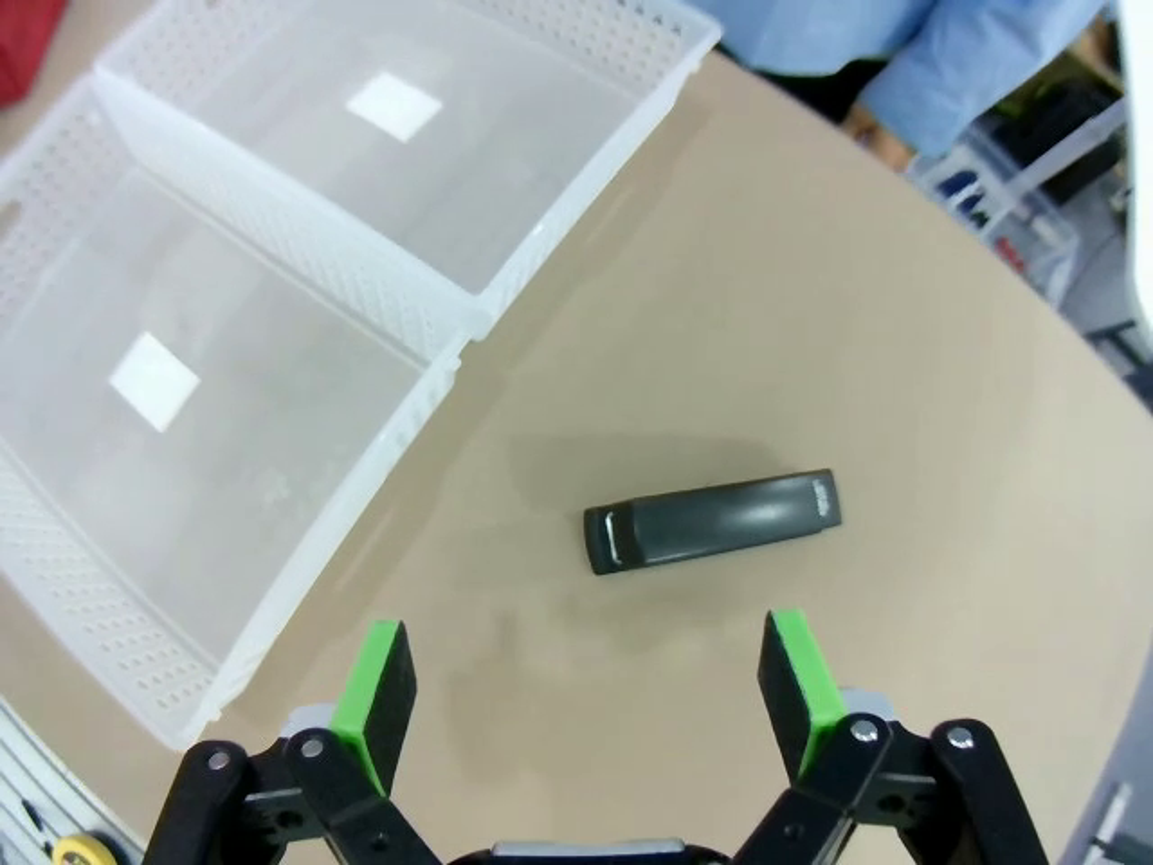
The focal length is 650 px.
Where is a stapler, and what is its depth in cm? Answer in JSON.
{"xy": [710, 521], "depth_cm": 26.6}
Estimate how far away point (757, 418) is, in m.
0.33
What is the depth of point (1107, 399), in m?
0.37
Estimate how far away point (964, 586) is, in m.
0.33
